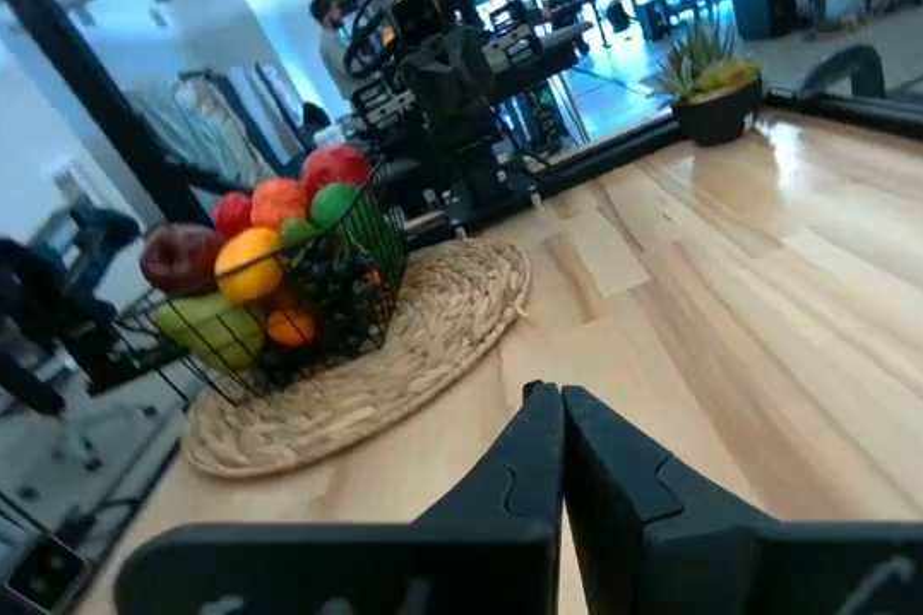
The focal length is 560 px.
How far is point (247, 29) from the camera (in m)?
4.736
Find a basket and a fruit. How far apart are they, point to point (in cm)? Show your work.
Basket: at (261, 343), depth: about 50.5 cm
Fruit: at (249, 271), depth: about 46.1 cm
Gap across the image: about 6.3 cm
Depth gap = 50.5 - 46.1 = 4.4 cm
Distance = sqrt(gap across the image^2 + depth gap^2) = sqrt(6.3^2 + 4.4^2) = 7.7 cm
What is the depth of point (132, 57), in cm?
446.5
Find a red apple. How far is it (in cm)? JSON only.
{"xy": [233, 209], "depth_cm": 58.4}
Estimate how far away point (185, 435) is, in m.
0.524
